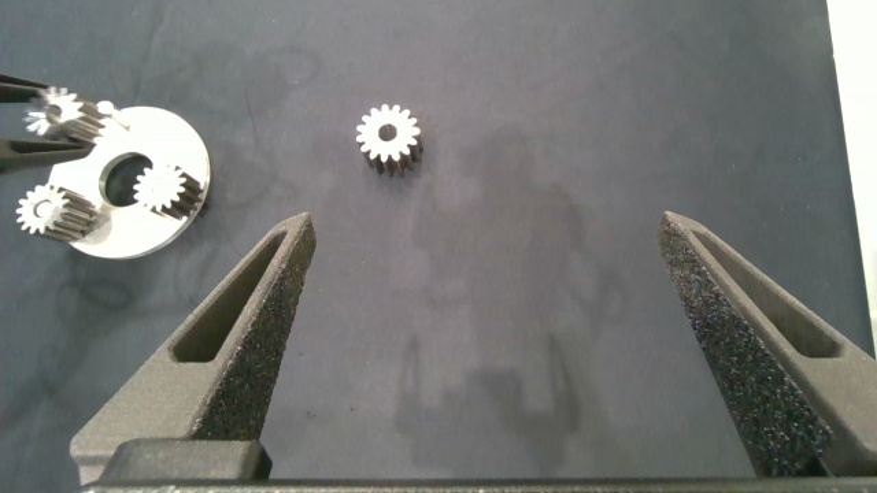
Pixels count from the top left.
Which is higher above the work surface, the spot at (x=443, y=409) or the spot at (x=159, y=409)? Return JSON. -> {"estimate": "spot at (x=159, y=409)"}
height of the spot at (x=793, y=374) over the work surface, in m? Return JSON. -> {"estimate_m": 0.270}
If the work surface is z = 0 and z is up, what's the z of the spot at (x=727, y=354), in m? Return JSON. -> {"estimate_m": 0.253}
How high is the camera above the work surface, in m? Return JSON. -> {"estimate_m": 0.351}
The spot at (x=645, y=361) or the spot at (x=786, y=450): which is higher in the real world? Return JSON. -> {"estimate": "spot at (x=786, y=450)"}
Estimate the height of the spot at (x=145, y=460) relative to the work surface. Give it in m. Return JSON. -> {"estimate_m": 0.286}
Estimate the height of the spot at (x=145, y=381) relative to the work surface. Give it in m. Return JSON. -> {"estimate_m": 0.277}
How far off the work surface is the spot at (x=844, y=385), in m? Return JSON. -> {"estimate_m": 0.274}
